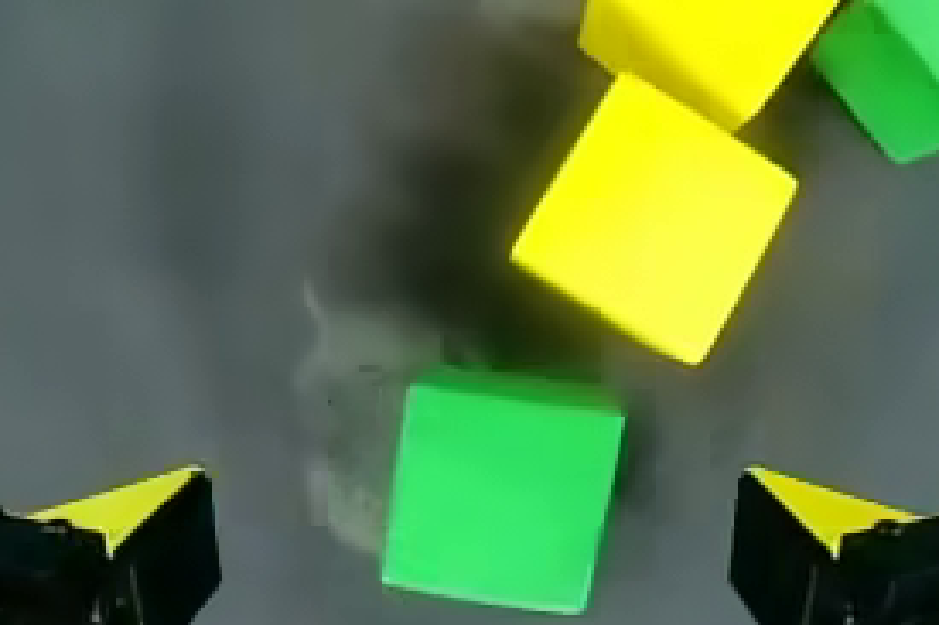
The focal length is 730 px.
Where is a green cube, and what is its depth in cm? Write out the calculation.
Position in the image: (503, 493)
Edge pixels: (395, 475), (608, 505)
Apparent span = √((608 − 395)² + (505 − 475)²) = 215 px
Real span ≈ 2.9 cm
Depth = focal length × real span ÷ apparent span = 730 × 2.9 ÷ 215 = 9.8 cm
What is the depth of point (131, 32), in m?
0.126
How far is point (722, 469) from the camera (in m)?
0.118
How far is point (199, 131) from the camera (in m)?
0.124
